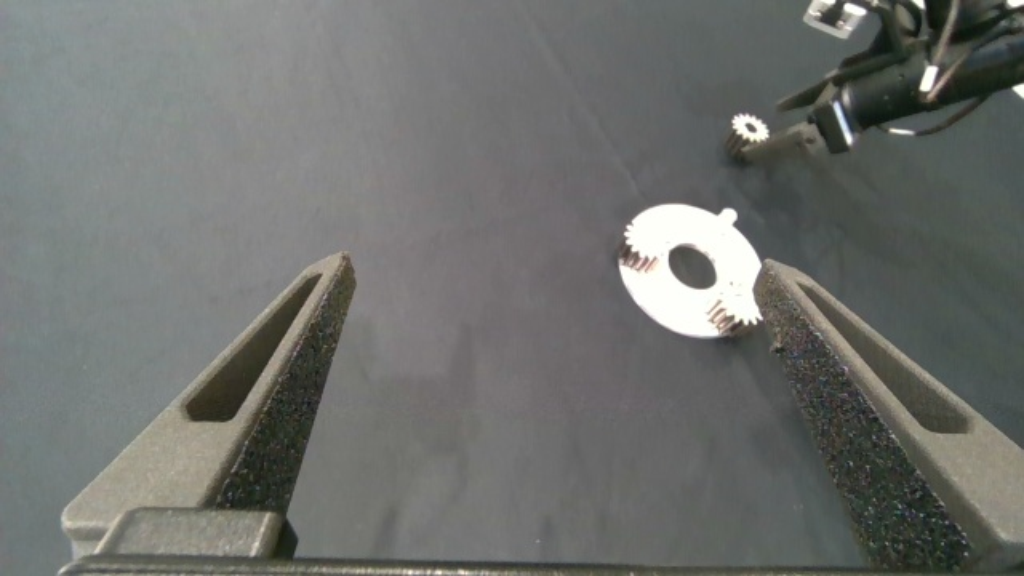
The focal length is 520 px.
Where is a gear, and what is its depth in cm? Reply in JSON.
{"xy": [748, 133], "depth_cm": 55.5}
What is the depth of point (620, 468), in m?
0.386
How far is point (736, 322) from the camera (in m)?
0.449
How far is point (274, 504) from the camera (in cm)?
8.2
